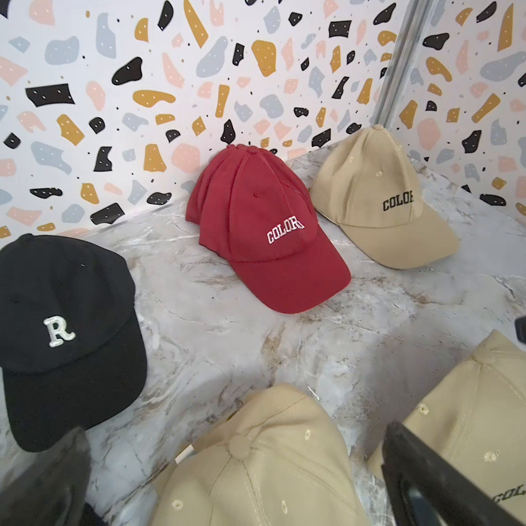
**Exercise: find the lateral displacement from the fingertips to the black cap at pixel <51, 294>. [millimeters]**
207 mm left

**Exercise: find the lateral displacement from the fingertips to the red cap at pixel <252, 211>. [millimeters]**
27 mm right

**I need the approach-axis distance from the fingertips to the red cap at pixel <252, 211>. [millimeters]**
347 mm

**Teleop check — nudging the hand 400 mm forward, would it still be short of the black cap at pixel <51, 294>?**
No

